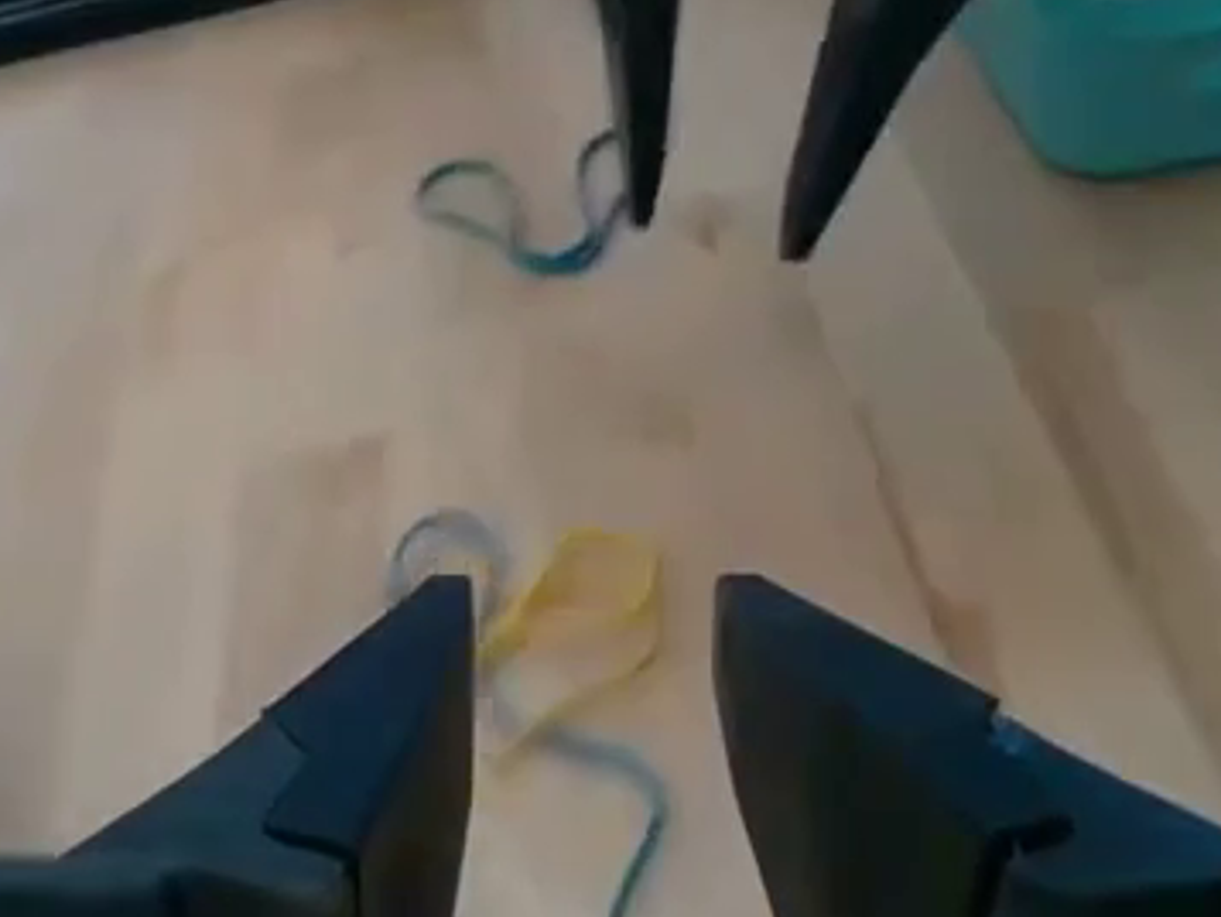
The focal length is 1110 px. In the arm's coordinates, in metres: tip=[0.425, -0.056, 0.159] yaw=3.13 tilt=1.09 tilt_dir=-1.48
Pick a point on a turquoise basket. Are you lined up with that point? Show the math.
Turquoise basket: pixel (1178, 35)
Spot straight below the gripper: below the picture
Offset right in the picture ≈ 0.162 m
Offset up in the picture ≈ 0.229 m
Picture right, in the arm's axes = (cos(yaw), sin(yaw)) = (cos(3.13), sin(3.13)) = (-1.000, 0.012)
Picture up, in the arm's axes = (-sin(yaw), cos(yaw)) = (-0.012, -1.000)
Move = offset right × picture right + offset up × picture up = 0.162 × (-1.000, 0.012) + 0.229 × (-0.012, -1.000) = (-0.165, -0.227) m
Goal = tip + move = (0.425, -0.056) + (-0.165, -0.227) = (0.260, -0.283) m
Length of the move = √((-0.165)² + (-0.227)²) = 0.281 m
Lined up (within 0.02 m)? 0.281 ≥ 0.02, so no
